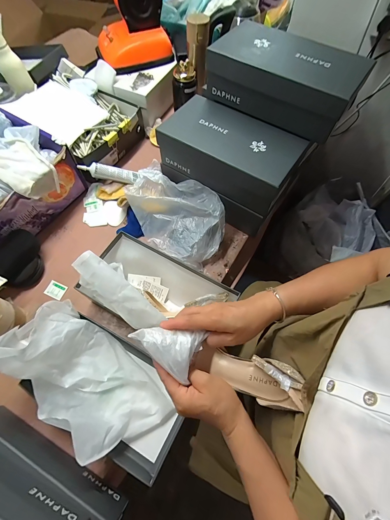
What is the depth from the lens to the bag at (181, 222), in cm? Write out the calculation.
Opposite edges: (126, 187), (223, 236)
Actual size across the line of sight ≈ 27.3 cm
Size in the image = √((223 - 126)² + (236 - 187)²) = 109 px
Focal length ≈ 250 px
Depth = focal length · actual size / size in the image = 250 · 27.3 / 109 = 62.6 cm
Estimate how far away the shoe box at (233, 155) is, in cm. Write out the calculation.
Opposite edges: (158, 126), (281, 187)
Actual size across the line of sight ≈ 32.1 cm
Size in the image = √((281 - 158)² + (187 - 126)²) = 137 px
Depth = focal length · actual size / size in the image = 250 · 32.1 / 137 = 58.6 cm
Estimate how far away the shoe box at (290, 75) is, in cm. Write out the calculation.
Opposite edges: (206, 55), (352, 103)
Actual size across the line of sight ≈ 33.2 cm
Size in the image = √((352 - 206)² + (103 - 55)²) = 154 px
Depth = focal length · actual size / size in the image = 250 · 33.2 / 154 = 53.9 cm
